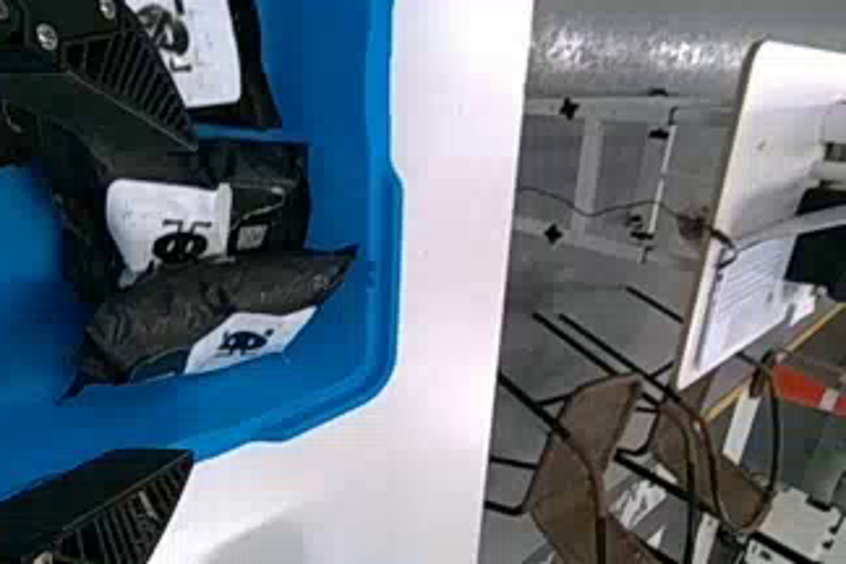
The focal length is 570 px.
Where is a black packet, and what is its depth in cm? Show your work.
Position in the image: (150, 325)
Edge pixels: (83, 341), (341, 284)
Span in pixels = sqrt((341 - 83)^2 + (341 - 284)^2) = 264 px
Actual span ≈ 11.2 cm
Depth = focal length * actual span / span in pixels = 570 * 11.2 / 264 = 24.2 cm
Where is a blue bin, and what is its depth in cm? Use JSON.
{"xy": [3, 439], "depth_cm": 23.8}
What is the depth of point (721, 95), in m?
2.452
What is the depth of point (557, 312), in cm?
210.8
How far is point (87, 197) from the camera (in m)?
0.221
